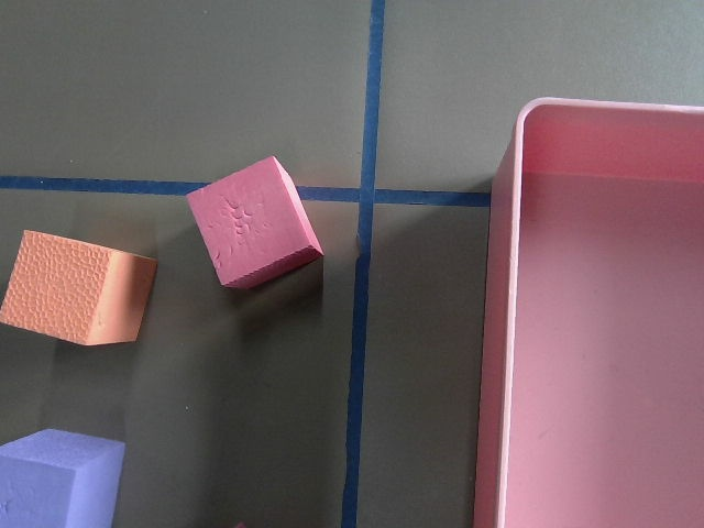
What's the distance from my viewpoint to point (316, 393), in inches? 13.9 inches
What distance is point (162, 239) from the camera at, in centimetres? 37.2 centimetres
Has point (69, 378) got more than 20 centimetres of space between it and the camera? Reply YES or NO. YES
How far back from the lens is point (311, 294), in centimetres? 36.0 centimetres
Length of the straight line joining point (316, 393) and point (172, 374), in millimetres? 104 millimetres
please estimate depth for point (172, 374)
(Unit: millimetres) 363 millimetres
